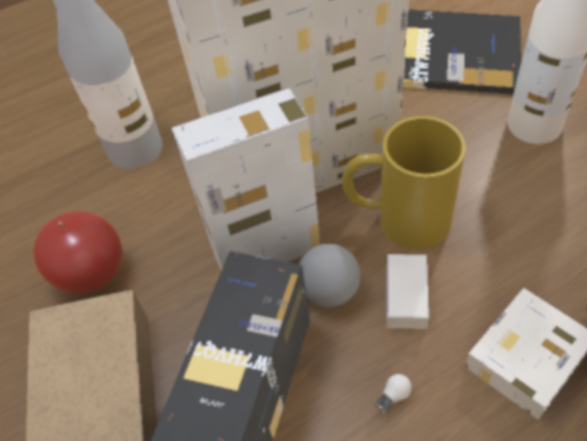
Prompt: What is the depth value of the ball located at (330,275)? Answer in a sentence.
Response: From the viewpoint of this photo, the ball located at (330,275) is 561 millimetres away.

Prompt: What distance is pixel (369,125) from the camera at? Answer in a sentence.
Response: The photo places pixel (369,125) at a depth of 640 millimetres.

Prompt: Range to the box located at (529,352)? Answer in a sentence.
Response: The range from the camera to the box located at (529,352) is 527 millimetres.

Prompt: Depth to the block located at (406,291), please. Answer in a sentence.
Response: From the viewpoint of this photo, the block located at (406,291) is 579 millimetres away.

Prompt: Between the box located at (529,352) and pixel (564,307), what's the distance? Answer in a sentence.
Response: The vector from the box located at (529,352) to pixel (564,307) has a length of 79 millimetres.

